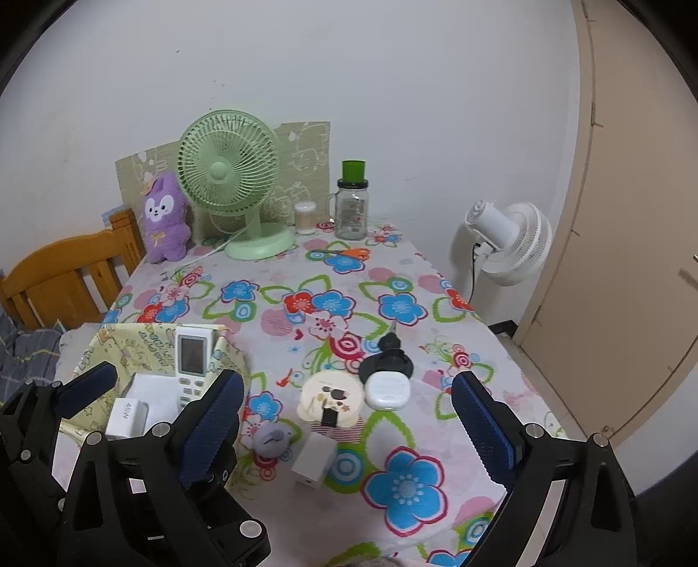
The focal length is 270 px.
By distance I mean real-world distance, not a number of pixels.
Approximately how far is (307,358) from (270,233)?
38.2 cm

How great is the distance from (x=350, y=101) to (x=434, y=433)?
2.335 feet

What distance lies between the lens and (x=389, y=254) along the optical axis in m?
0.573

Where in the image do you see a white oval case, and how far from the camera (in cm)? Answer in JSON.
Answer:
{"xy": [387, 391], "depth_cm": 28.2}

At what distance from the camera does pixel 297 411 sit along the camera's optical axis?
0.274m

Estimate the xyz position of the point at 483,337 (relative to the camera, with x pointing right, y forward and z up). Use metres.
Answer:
(0.211, 0.376, -0.061)

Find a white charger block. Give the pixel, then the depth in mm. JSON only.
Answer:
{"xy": [313, 462], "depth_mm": 202}

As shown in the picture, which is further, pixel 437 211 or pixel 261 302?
pixel 437 211

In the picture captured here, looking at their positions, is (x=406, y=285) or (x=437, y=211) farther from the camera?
(x=437, y=211)

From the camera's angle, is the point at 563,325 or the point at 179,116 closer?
the point at 179,116

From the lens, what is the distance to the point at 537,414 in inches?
10.19

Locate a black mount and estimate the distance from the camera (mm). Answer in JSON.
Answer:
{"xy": [386, 353], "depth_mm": 332}

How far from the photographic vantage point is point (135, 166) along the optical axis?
47.5 cm

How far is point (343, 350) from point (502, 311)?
1192 mm

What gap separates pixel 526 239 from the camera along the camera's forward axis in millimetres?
632

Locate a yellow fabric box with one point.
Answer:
[94,349]

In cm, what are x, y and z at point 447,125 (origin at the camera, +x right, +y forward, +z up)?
(29.4, 62.7, 50.7)

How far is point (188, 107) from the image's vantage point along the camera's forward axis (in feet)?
1.448

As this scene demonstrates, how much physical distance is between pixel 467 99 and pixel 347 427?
0.876 m

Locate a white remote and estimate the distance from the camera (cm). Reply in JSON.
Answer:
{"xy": [191, 362], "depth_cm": 22.8}

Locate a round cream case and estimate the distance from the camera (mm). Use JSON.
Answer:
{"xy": [330, 395], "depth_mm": 291}

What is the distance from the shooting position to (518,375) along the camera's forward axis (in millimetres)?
313

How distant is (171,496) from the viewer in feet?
0.134
